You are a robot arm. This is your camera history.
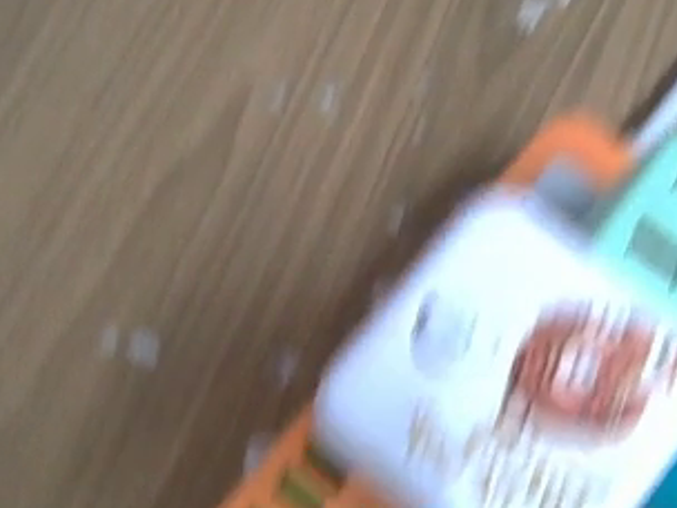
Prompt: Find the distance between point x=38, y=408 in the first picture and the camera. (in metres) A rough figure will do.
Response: 0.24m

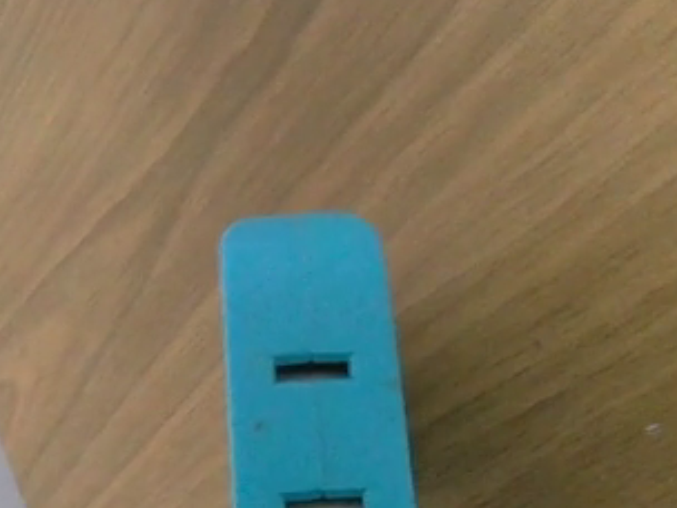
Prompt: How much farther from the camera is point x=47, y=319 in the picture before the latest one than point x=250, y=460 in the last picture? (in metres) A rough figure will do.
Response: 0.16m

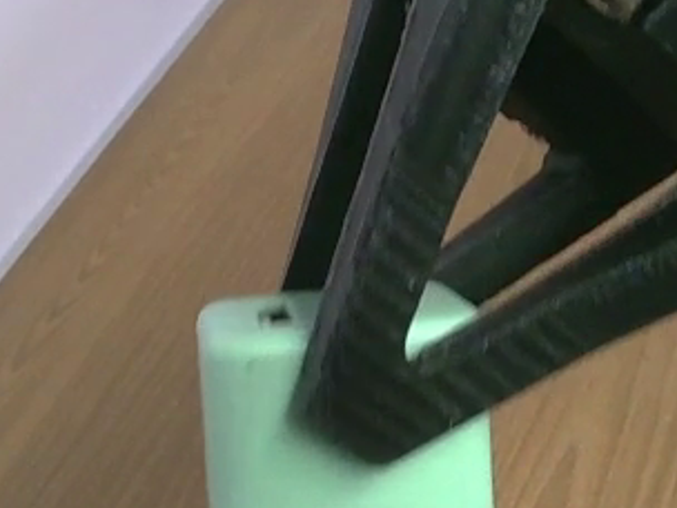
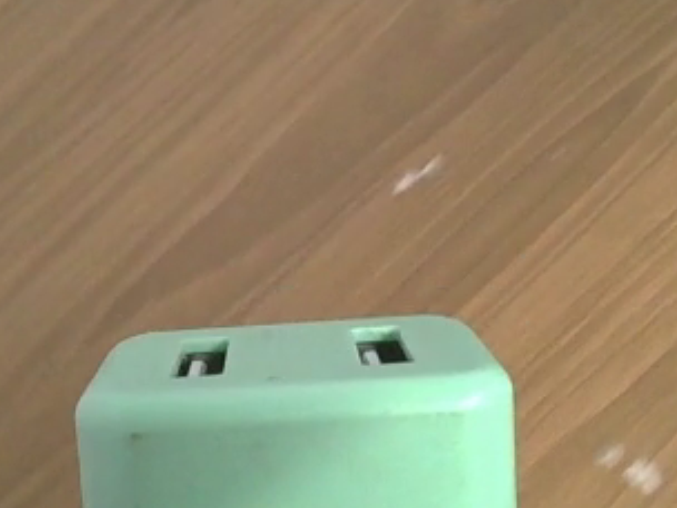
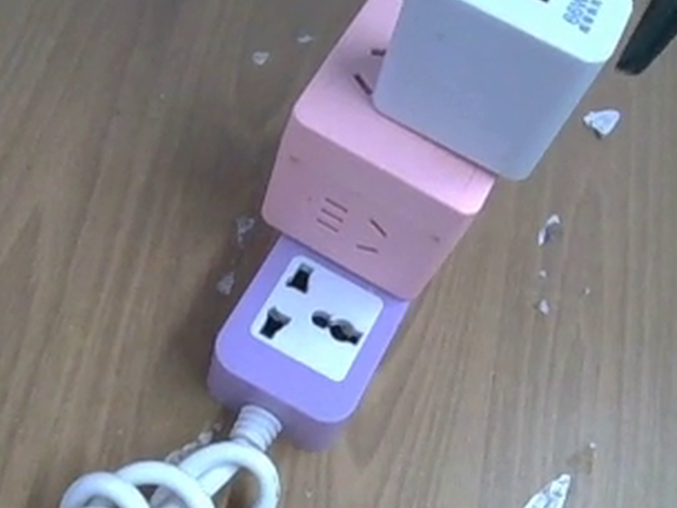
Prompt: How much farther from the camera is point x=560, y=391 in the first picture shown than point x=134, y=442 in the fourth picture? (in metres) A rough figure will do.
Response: 0.08m

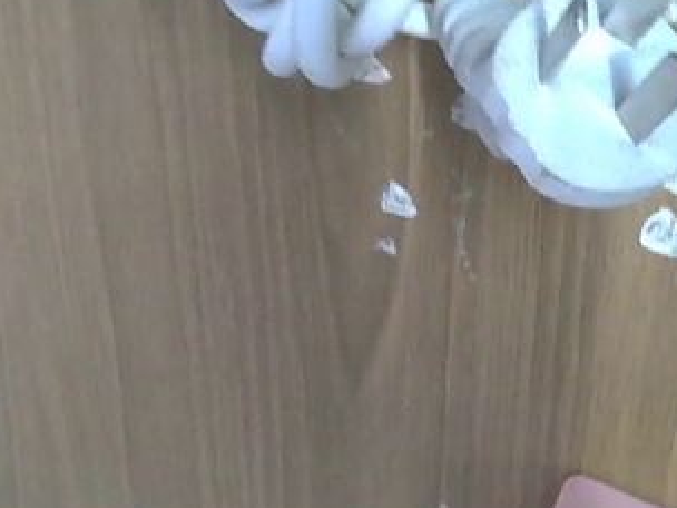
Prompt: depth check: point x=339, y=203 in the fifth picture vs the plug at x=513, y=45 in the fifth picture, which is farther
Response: point x=339, y=203 in the fifth picture

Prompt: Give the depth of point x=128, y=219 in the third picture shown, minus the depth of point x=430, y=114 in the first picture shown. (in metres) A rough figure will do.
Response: 0.29m

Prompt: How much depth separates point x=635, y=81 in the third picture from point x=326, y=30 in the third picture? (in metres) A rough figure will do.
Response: 0.51m

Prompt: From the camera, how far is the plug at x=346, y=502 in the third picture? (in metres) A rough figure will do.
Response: 0.12m

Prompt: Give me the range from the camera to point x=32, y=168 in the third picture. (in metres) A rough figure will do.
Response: 0.59m

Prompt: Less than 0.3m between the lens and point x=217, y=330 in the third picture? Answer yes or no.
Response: yes

